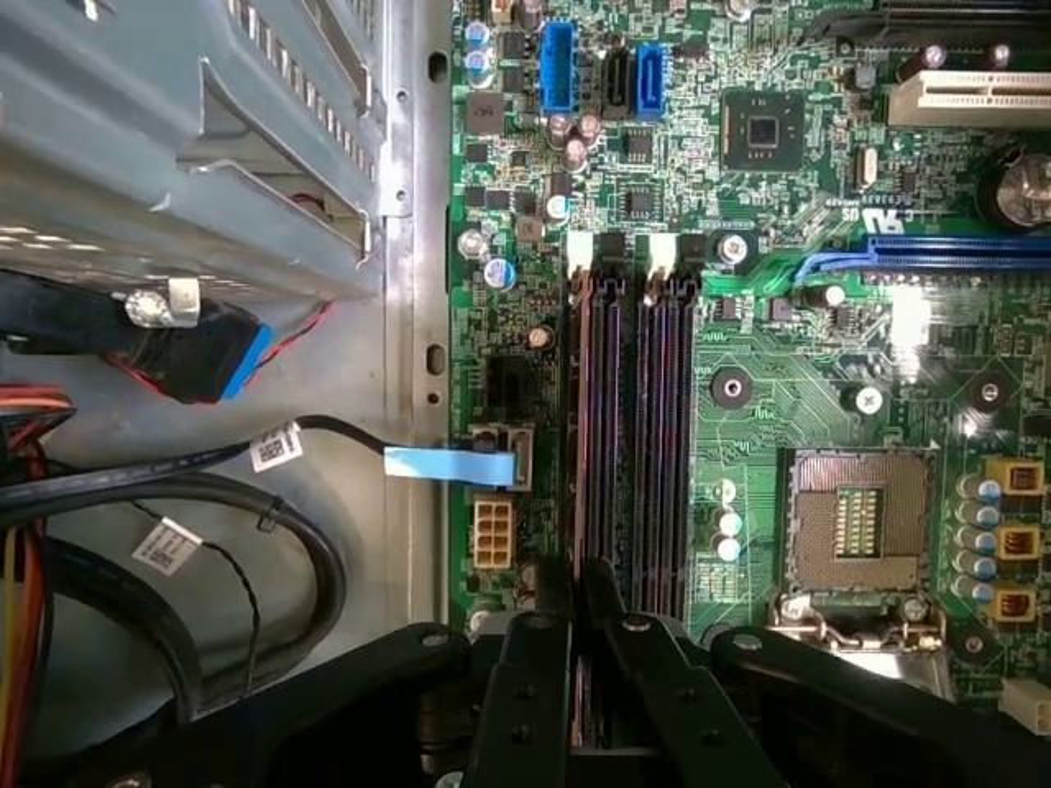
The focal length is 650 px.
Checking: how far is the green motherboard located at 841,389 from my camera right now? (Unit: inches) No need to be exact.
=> about 7 in
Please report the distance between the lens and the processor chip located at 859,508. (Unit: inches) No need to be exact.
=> about 7 in
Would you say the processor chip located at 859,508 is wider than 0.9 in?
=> yes
